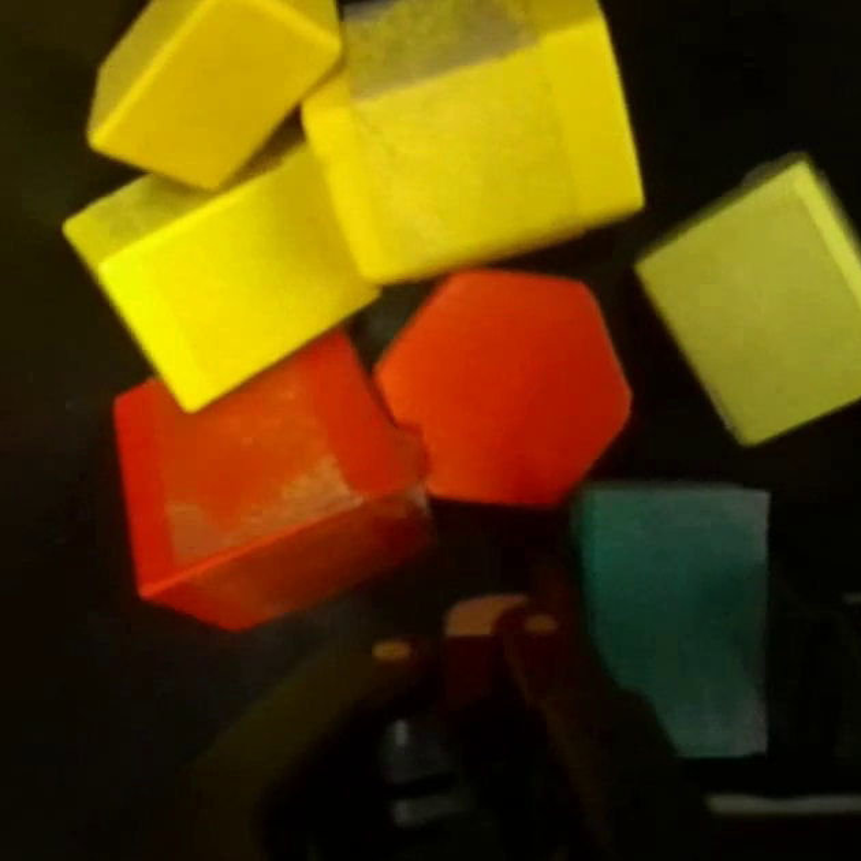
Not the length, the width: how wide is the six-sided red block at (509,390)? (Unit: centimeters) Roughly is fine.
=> Approx. 3 cm.
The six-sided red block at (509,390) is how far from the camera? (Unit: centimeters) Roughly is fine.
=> Approx. 14 cm.
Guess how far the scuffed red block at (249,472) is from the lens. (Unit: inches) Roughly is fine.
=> Approx. 5 in.
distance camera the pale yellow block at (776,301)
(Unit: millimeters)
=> Approx. 143 mm.
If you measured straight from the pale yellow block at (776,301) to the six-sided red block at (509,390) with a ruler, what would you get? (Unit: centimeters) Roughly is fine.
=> Approx. 4 cm.
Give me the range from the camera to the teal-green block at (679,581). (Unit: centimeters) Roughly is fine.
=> Approx. 14 cm.
